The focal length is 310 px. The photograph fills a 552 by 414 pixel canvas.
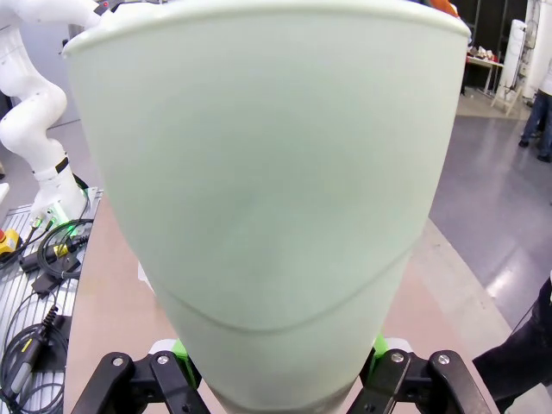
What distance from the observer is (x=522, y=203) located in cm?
206.2

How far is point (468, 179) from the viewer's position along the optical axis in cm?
229.0

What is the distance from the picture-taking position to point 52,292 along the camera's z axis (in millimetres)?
614

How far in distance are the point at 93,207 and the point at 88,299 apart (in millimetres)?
481

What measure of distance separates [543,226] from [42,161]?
3.010 metres

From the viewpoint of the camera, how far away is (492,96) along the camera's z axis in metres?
4.103

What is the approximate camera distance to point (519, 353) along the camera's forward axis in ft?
1.939

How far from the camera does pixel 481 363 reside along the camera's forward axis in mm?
723

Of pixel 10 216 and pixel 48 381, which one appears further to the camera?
pixel 10 216

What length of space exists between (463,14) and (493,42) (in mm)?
848

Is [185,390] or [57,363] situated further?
[57,363]

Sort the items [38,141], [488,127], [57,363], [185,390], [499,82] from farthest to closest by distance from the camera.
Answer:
[499,82] → [488,127] → [38,141] → [57,363] → [185,390]

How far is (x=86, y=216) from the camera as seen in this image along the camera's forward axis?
80.8 cm

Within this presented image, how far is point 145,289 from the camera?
48.0 centimetres

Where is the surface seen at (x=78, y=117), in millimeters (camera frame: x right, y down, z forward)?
(-2477, -1249, 3232)

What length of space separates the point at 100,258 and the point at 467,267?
5.943ft

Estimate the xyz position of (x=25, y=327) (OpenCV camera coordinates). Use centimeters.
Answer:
(-59.5, 26.0, 53.4)
